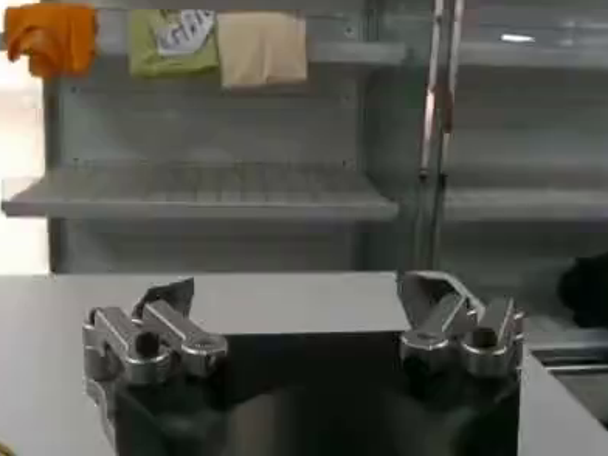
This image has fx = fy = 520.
Q1. How broad is the cloth at <51, 28>?
A1. ~18.5 cm.

